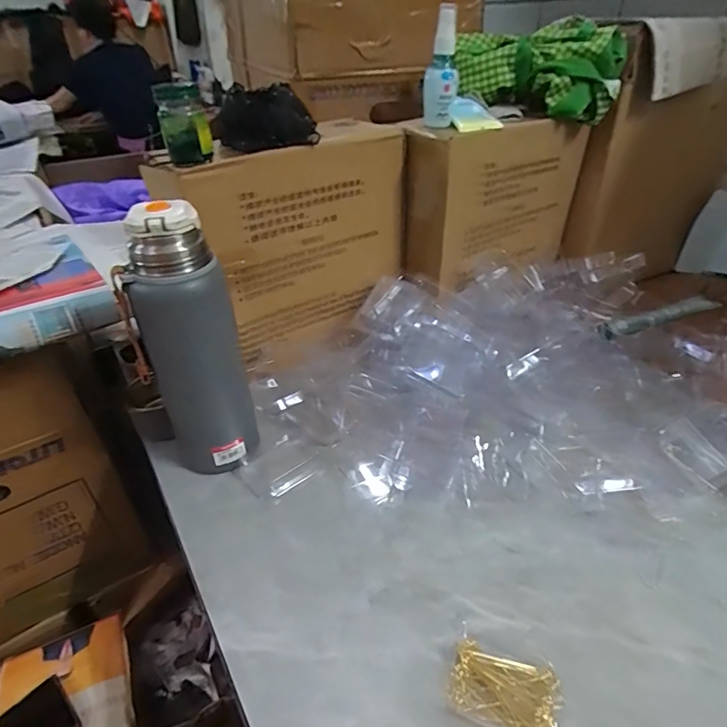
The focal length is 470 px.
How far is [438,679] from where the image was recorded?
0.33 meters

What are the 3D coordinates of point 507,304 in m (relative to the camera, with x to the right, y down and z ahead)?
(0.197, -0.081, 0.646)

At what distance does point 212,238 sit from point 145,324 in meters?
0.13

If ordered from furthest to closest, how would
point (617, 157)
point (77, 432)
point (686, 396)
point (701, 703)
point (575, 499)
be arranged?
point (617, 157) → point (77, 432) → point (686, 396) → point (575, 499) → point (701, 703)

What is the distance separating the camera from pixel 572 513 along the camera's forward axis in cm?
44.2

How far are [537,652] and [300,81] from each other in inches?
29.12

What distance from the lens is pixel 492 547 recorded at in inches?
16.48

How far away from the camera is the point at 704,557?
40.6 cm

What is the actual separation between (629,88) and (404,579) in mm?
677

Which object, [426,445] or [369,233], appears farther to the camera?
[369,233]

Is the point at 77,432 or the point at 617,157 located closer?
the point at 77,432

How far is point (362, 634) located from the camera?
1.181 ft

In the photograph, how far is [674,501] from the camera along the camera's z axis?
451 mm

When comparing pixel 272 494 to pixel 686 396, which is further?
pixel 686 396

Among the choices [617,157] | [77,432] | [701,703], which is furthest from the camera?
[617,157]

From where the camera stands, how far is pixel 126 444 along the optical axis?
626 millimetres

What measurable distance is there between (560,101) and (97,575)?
93.7 cm

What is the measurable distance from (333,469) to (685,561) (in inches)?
12.84

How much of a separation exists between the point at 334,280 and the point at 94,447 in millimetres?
376

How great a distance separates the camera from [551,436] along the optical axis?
0.51 meters

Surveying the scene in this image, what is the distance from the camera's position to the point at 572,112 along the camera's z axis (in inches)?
24.11

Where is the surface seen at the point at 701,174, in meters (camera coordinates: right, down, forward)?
(0.585, -0.327, 0.813)

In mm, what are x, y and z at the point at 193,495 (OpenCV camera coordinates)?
(-168, 130, 466)
